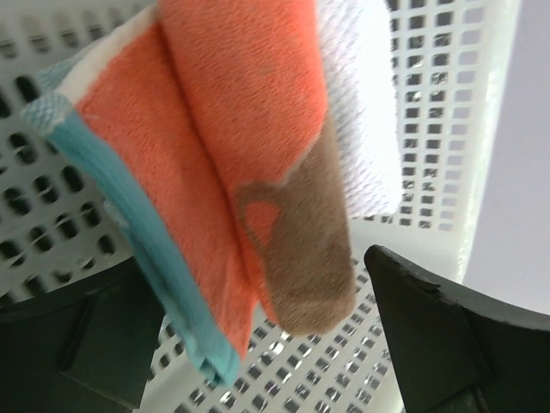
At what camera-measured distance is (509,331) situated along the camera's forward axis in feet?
0.20

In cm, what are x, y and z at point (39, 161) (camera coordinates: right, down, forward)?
(-8.3, -1.7, 11.7)

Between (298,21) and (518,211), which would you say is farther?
(518,211)

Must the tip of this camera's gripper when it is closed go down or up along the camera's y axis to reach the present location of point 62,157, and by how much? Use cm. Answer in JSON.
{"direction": "up", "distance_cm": 3.8}

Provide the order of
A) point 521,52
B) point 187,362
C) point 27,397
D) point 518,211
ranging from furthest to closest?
point 518,211 > point 521,52 > point 187,362 > point 27,397

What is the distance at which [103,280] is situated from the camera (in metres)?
0.10

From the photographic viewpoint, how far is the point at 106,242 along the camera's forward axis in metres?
0.14

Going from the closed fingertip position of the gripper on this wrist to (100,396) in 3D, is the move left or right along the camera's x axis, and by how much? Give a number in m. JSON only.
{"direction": "left", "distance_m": 0.045}

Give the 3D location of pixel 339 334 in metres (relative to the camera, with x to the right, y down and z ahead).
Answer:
(0.041, 0.080, 0.215)

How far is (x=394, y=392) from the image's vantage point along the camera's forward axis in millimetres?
190

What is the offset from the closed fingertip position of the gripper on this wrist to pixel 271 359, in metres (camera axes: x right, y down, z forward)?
(-0.001, 0.071, 0.052)

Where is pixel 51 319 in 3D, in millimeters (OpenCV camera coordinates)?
(-46, 23, 68)

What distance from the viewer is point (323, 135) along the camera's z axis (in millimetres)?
113

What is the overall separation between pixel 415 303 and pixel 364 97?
11.0 centimetres

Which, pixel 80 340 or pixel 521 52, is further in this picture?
pixel 521 52

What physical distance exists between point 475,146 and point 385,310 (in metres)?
0.14

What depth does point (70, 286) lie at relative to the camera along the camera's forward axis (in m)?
0.09

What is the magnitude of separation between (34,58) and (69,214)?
5.5 centimetres

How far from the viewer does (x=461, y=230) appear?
24.1 cm

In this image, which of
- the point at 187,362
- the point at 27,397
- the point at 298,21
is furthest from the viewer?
the point at 187,362

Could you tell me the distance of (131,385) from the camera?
10.6 centimetres

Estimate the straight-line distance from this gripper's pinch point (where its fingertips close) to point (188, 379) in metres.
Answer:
0.10

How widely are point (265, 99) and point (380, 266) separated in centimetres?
7.9

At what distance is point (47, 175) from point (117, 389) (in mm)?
77

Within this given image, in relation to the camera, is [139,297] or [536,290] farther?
[536,290]

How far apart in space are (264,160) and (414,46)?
0.14m

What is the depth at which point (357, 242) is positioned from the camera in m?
0.27
